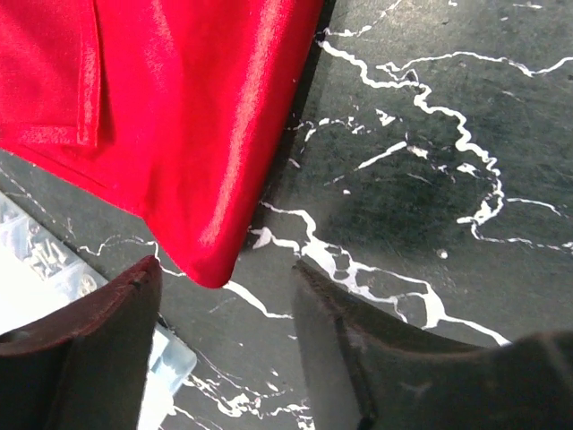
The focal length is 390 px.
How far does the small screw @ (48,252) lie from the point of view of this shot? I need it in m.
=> 0.25
